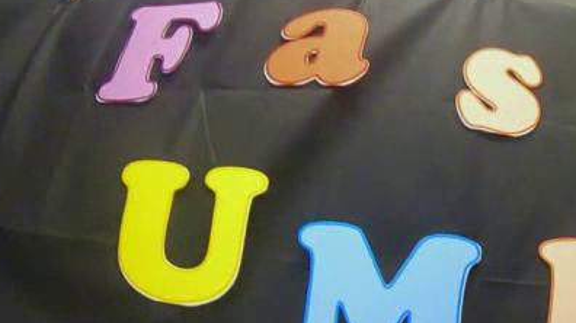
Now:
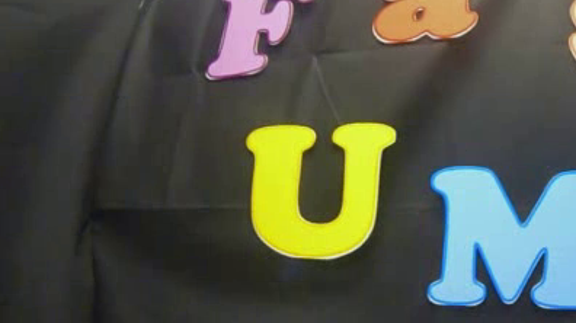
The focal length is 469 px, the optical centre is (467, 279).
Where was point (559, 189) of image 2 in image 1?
[427, 252]
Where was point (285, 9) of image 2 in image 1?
[185, 36]
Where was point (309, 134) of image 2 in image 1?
[182, 173]
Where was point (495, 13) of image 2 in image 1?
[387, 63]
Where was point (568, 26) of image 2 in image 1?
[458, 82]
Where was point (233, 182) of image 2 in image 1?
[103, 215]
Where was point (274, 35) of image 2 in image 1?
[168, 62]
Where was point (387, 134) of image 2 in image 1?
[260, 181]
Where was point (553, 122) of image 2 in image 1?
[428, 182]
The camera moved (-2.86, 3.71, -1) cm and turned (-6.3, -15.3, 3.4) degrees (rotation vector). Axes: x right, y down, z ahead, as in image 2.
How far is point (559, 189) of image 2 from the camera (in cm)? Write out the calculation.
Same point in image 1: (427, 252)
Lens distortion: too large to triangulate
Depth ≈ 90.6 cm
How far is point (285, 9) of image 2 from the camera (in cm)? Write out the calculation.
Same point in image 1: (185, 36)
Lens distortion: too large to triangulate
Depth ≈ 91.3 cm
